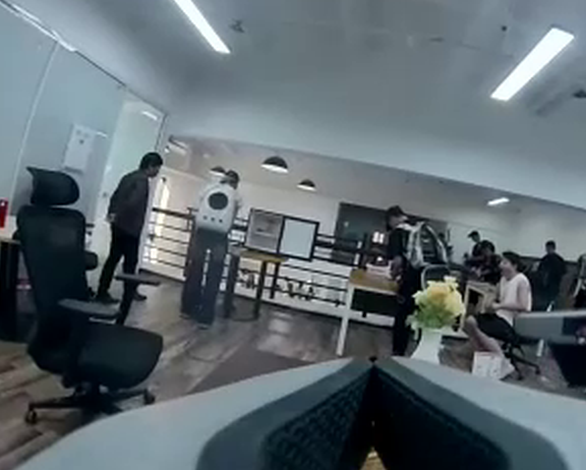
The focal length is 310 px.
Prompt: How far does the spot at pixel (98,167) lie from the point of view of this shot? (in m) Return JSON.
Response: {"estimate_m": 3.41}

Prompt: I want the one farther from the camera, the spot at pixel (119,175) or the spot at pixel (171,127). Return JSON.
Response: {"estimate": "spot at pixel (171,127)"}

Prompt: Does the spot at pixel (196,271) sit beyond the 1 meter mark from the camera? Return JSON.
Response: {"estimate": true}

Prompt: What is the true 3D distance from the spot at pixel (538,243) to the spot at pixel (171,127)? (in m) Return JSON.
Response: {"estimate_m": 6.31}

